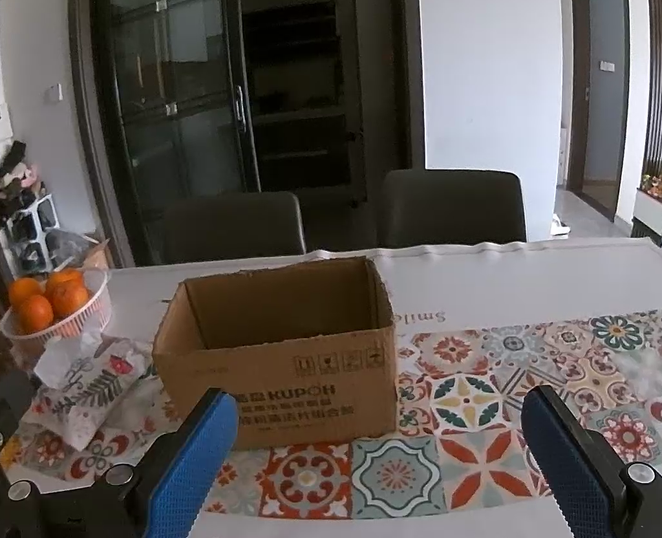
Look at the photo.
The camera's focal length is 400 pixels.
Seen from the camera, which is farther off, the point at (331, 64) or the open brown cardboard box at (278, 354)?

the point at (331, 64)

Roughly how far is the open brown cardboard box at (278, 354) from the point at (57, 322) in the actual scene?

about 502 mm

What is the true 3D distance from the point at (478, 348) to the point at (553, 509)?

about 264 mm

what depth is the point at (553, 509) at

about 285 mm

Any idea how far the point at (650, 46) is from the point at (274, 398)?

about 2974 mm

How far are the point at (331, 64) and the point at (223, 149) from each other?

about 617 mm

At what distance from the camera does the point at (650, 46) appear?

about 1679 mm

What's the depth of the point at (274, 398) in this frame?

about 368 mm

